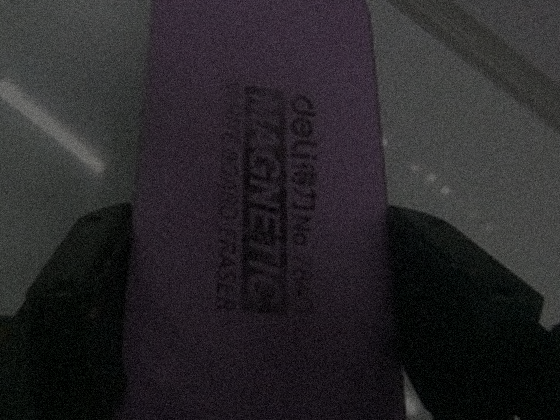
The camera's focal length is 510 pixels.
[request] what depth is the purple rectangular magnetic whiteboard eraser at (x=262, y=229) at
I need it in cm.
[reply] About 8.4 cm
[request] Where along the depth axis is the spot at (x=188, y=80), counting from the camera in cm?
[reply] About 8.9 cm
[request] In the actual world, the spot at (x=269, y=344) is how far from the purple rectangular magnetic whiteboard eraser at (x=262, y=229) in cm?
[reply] About 1.8 cm
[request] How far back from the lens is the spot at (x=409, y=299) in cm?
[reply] About 8.5 cm
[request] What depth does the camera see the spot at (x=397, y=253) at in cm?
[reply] About 8.8 cm
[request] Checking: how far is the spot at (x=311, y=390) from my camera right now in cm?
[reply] About 7.9 cm
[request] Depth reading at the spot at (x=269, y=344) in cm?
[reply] About 8.0 cm
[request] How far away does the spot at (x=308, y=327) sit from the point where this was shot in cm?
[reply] About 8.2 cm
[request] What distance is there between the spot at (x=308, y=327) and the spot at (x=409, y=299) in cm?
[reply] About 1.7 cm
